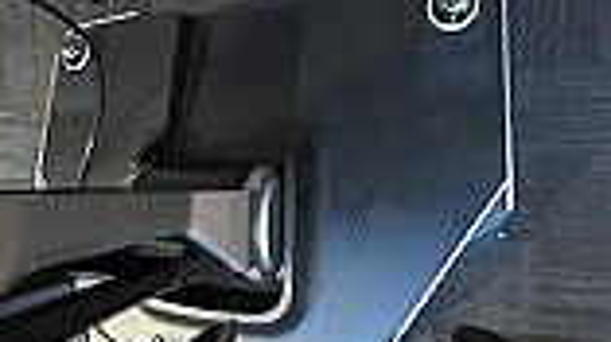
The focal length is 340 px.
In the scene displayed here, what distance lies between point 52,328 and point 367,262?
0.30 metres

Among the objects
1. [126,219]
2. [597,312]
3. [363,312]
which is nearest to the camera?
[126,219]

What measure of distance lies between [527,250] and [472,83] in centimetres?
39.4

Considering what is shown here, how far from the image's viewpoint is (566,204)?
61.6 cm

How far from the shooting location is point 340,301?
38.3cm

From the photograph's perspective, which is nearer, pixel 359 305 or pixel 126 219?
pixel 126 219

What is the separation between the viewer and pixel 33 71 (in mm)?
902

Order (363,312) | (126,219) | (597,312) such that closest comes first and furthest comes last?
(126,219), (363,312), (597,312)

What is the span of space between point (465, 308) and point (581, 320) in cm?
17.8

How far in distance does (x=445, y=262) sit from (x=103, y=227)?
1.074 ft

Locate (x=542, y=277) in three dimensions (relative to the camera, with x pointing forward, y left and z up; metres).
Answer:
(0.611, -0.415, -0.188)

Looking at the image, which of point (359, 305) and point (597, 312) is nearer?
point (359, 305)

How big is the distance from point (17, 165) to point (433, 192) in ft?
3.57

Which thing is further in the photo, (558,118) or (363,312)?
(558,118)

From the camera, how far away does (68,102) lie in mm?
529

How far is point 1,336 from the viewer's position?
130mm

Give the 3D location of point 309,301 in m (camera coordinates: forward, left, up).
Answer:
(0.391, -0.004, -0.151)

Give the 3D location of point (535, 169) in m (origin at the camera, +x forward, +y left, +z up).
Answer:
(0.632, -0.412, 0.003)

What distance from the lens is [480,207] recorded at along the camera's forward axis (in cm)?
37.0

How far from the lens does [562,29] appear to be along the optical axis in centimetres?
63.5

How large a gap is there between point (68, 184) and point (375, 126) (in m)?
0.47

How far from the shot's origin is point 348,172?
1.331 feet

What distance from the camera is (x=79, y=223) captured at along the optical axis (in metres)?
0.16
